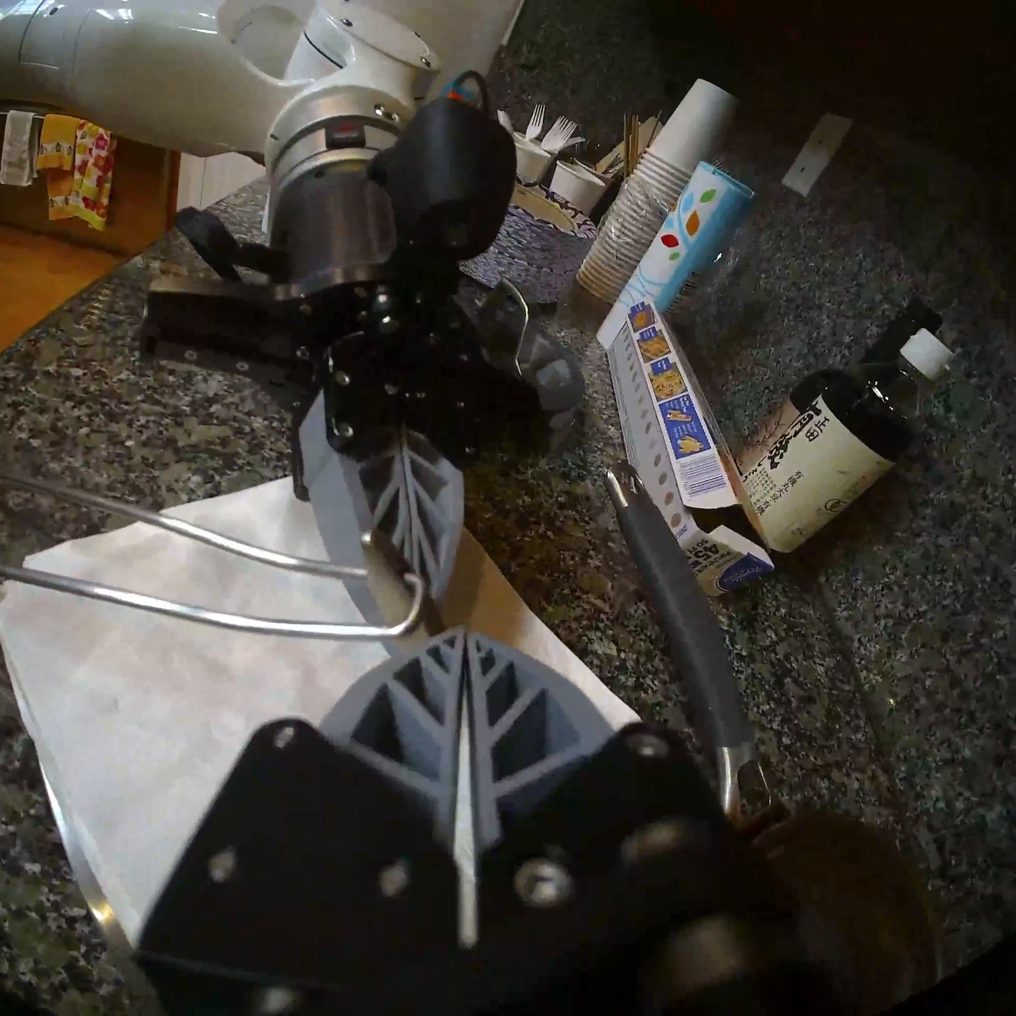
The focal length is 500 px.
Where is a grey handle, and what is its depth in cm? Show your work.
Pixel: (680, 601)
Edges: (629, 465), (740, 769)
Apparent span = sqrt((740 - 629)^2 + (769 - 465)^2) = 324 px
Real span: about 15.7 cm
Distance = focal length * real span / apparent span = 500 * 15.7 / 324 = 24.2 cm
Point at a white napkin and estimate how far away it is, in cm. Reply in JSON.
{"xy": [138, 703], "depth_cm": 13.0}
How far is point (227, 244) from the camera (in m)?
0.162
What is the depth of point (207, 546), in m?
0.174
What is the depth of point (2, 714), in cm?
14.6
